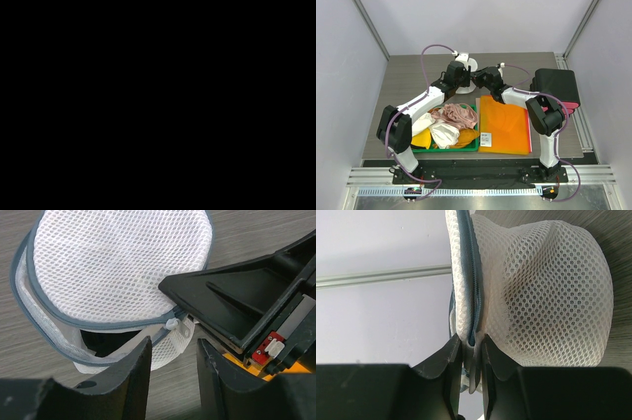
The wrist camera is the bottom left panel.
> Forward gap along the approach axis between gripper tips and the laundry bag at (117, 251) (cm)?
6.9 centimetres
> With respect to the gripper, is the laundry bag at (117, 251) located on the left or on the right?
left
